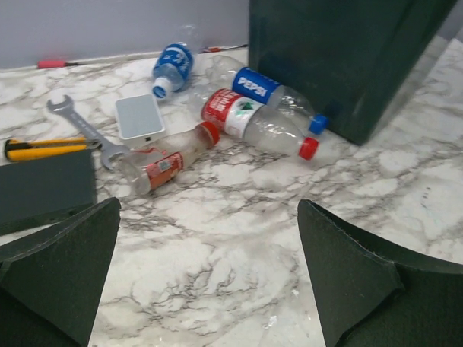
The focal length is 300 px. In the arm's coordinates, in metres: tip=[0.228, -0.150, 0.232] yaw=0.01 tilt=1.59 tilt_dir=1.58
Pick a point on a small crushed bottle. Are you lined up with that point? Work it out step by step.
Small crushed bottle: at (153, 164)
Spot straight below the gripper: (209, 322)
Offset right in the image ≈ -0.075 m
Offset up in the image ≈ 0.170 m
Image right, in the arm's axes = (cos(yaw), sin(yaw)) = (cos(0.01), sin(0.01)) = (1.000, 0.010)
Image up, in the arm's axes = (-sin(yaw), cos(yaw)) = (-0.010, 1.000)
Move = offset right * image right + offset up * image up = -0.075 * (1.000, 0.010) + 0.170 * (-0.010, 1.000) = (-0.077, 0.169) m
Target = tip + move = (0.228, -0.150) + (-0.077, 0.169) = (0.151, 0.019) m
Distance to move = sqrt((-0.077)^2 + 0.169^2) = 0.186 m
Lined up (within 0.02 m)? 0.186 >= 0.02, so no
